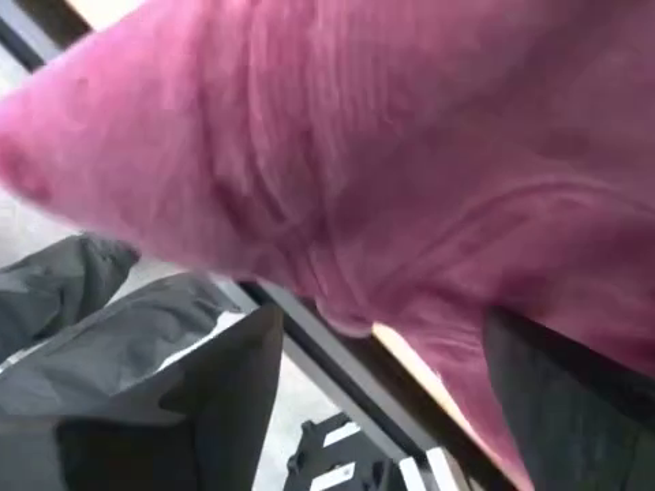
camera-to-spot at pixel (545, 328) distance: 8.1 cm
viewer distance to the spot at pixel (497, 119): 8.2 cm
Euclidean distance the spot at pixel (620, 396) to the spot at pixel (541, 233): 4.0 cm
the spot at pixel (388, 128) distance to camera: 8.4 cm
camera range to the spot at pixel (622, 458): 6.1 cm
